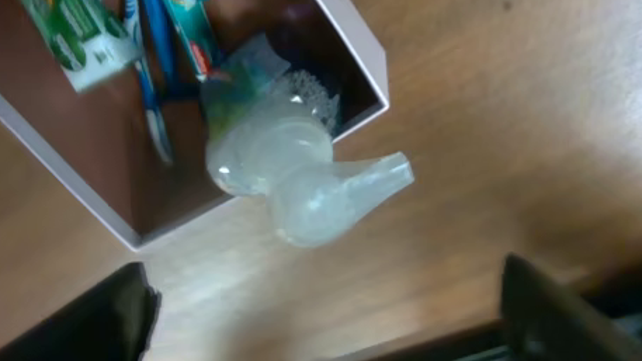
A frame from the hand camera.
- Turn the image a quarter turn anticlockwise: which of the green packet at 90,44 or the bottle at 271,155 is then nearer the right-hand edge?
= the bottle
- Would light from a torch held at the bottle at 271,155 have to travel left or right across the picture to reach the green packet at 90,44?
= left
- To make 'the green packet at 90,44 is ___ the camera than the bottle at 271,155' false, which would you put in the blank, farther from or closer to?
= closer to
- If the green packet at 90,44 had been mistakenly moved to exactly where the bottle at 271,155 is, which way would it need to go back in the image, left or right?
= left
